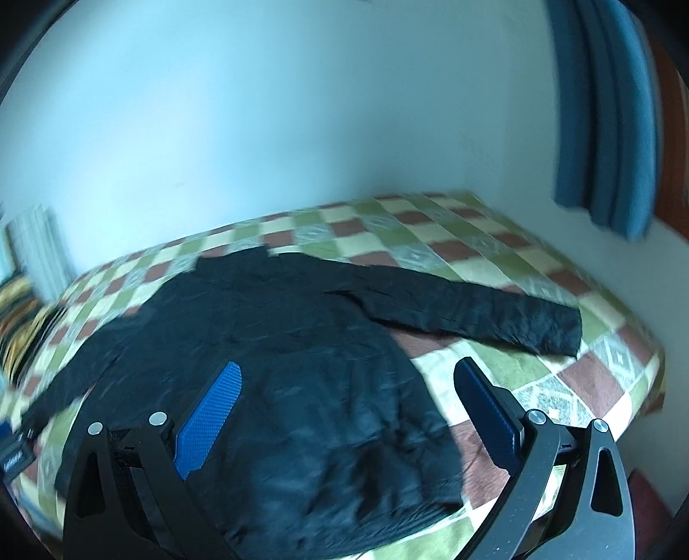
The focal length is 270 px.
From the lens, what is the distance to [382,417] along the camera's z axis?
0.235m

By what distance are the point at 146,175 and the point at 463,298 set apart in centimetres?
107.4

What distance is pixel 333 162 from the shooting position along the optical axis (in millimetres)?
868

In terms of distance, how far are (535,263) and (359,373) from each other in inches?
21.26

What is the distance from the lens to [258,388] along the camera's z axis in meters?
0.263

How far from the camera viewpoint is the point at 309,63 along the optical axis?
0.644m

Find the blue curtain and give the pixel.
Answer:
(603, 121)

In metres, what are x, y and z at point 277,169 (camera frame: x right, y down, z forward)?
(-0.245, -0.415, 0.835)

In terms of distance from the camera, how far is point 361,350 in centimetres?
30.5

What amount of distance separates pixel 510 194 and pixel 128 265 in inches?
55.00

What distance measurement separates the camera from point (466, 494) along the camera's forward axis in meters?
0.175

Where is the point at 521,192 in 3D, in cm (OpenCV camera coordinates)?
(57.5, -31.8, 69.6)

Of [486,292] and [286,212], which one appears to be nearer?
[486,292]

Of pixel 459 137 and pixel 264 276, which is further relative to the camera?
pixel 459 137

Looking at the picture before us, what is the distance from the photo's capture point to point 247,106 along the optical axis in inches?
26.96

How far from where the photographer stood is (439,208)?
34.70 inches

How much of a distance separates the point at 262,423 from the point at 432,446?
6.35 inches

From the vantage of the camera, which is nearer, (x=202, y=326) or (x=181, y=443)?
(x=181, y=443)
